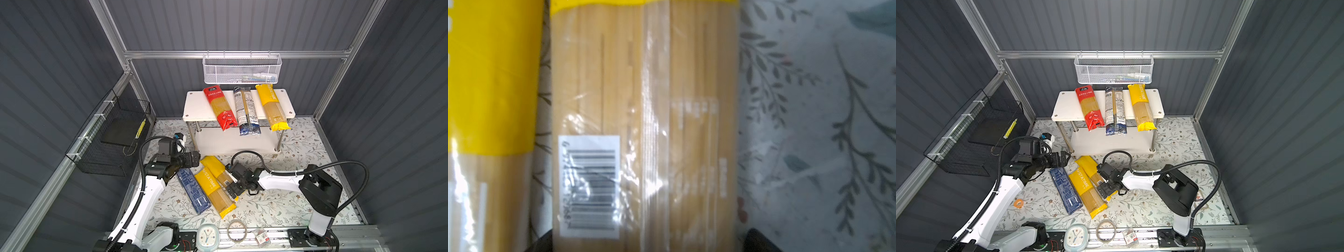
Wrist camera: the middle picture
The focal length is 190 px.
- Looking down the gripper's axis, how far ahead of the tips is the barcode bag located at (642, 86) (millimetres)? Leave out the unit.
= 6
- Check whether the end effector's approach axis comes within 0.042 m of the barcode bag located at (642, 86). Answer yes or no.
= No.
